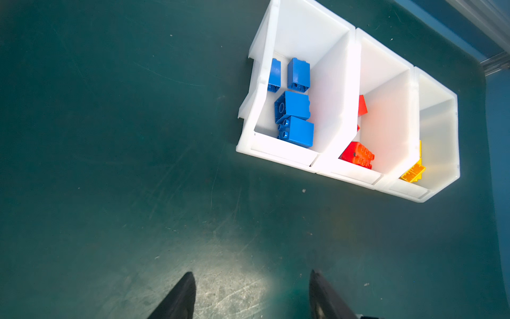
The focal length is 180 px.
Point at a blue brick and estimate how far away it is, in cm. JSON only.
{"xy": [296, 130], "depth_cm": 24.1}
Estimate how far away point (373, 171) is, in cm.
26.6
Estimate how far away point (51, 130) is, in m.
0.18
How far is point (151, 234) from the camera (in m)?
0.20
